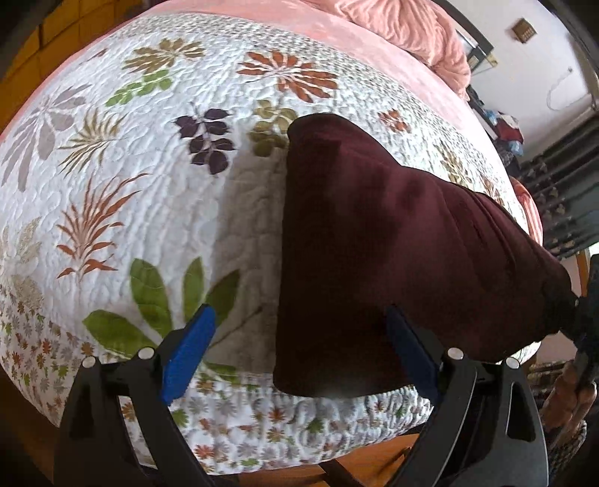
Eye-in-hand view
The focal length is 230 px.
depth of the spot at pixel <219, 351>
Give it in cm.
=> 14.5 cm
What's the depth to the spot at pixel <341, 268>? Give it in cm.
=> 12.7 cm
the depth at the spot at pixel <157, 251>? Give it in cm.
=> 15.0 cm
Camera-to-spot at pixel <353, 351> range? Give it in cm.
=> 11.2 cm
Does the spot at pixel <435, 265> appear closer to the camera than the spot at pixel <230, 91> in this picture?
=> yes
